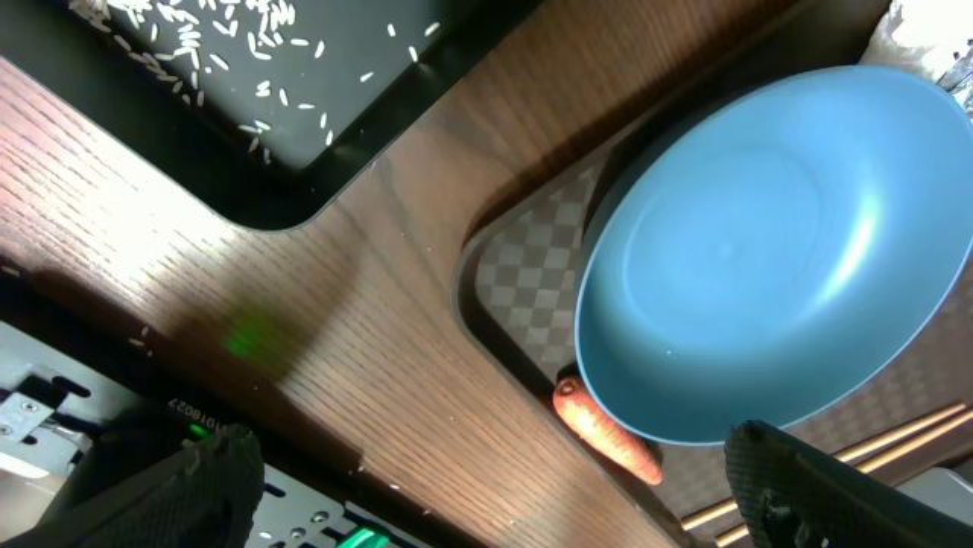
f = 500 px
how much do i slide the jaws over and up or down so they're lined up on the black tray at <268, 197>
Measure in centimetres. 8.9 cm left and 1.3 cm up
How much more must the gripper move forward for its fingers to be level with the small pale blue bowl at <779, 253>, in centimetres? 18.1 cm
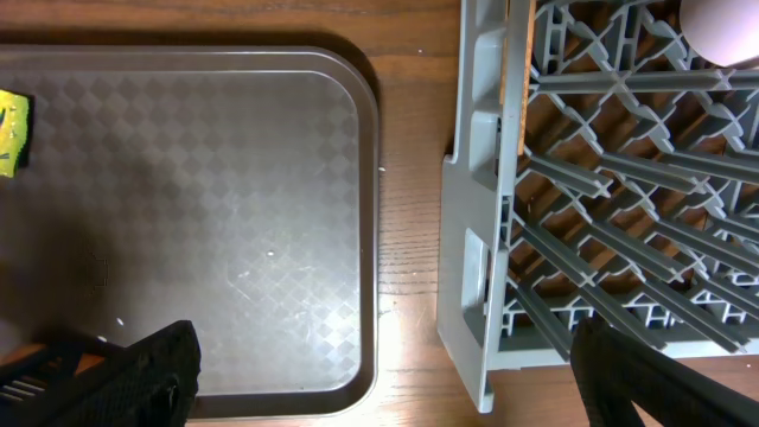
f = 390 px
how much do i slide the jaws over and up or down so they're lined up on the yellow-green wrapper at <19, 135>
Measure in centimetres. 24.3 cm left and 1.1 cm up
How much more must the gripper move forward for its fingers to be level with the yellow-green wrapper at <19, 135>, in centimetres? 18.3 cm
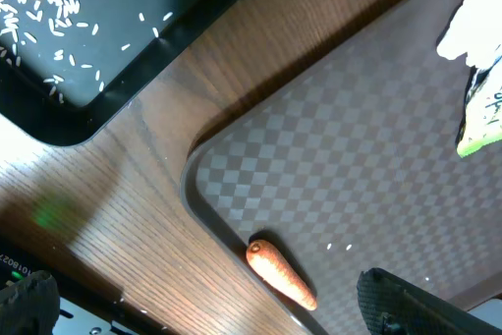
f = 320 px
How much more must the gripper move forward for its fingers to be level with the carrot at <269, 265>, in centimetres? 15.0 cm
